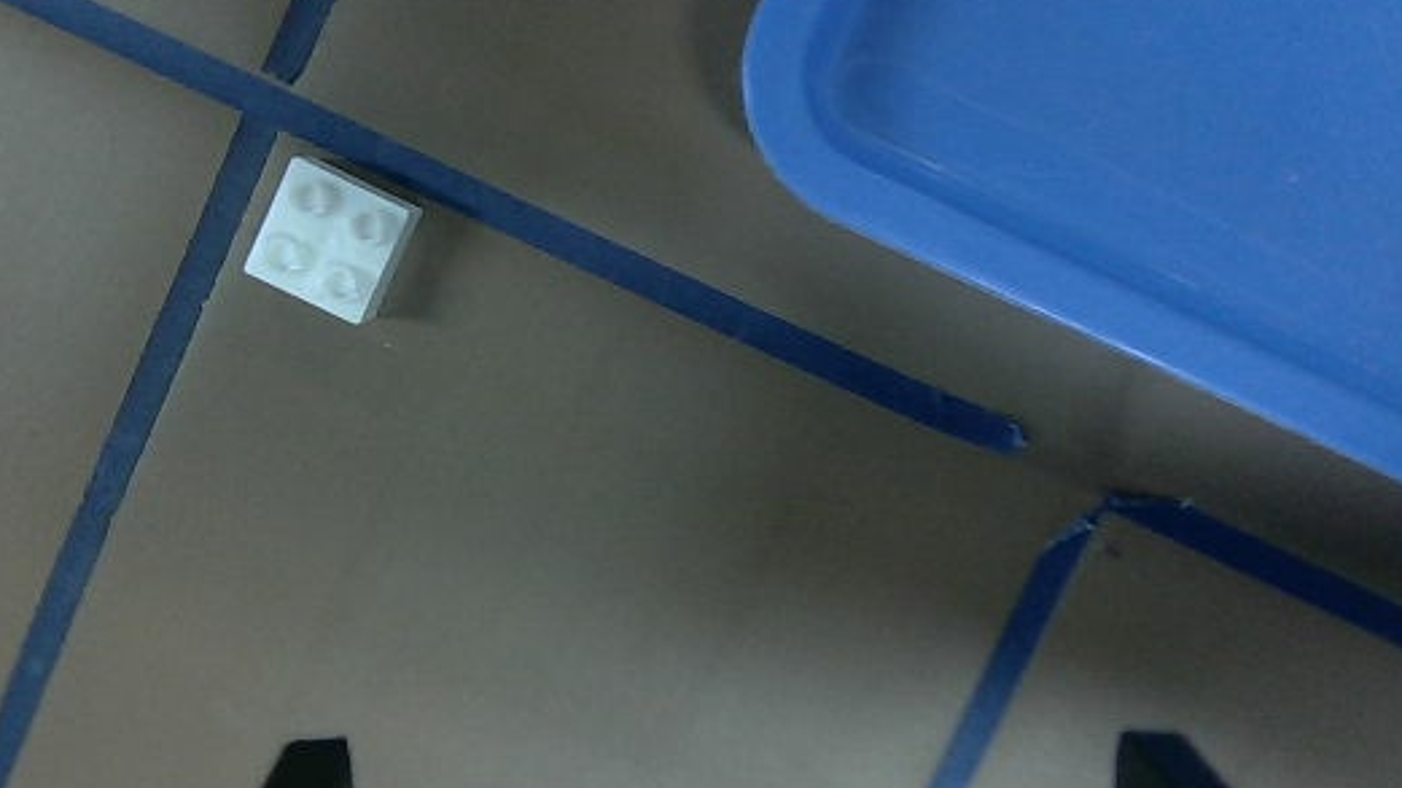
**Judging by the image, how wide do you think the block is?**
0.035m

